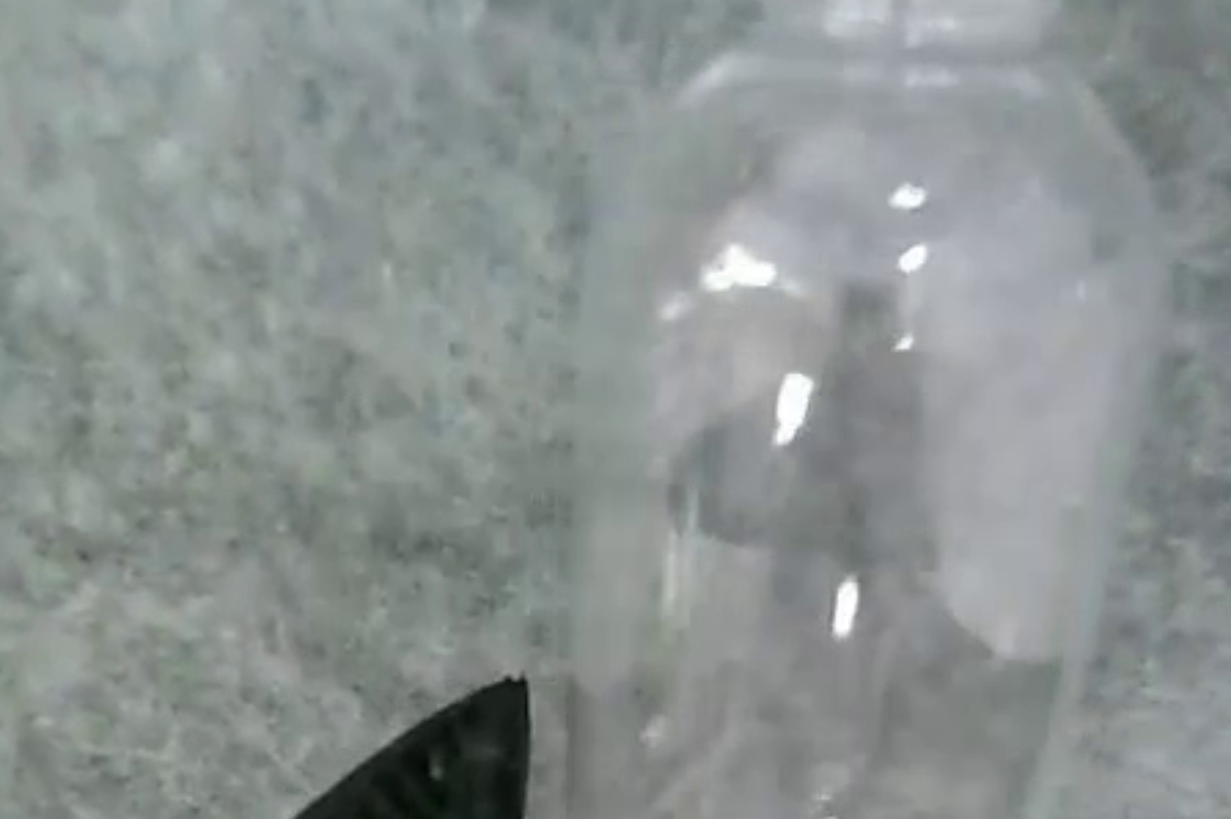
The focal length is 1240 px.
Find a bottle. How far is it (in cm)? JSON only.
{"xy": [875, 300], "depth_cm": 11.5}
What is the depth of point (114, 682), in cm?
13.4
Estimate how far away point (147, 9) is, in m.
0.108
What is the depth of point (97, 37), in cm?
10.9
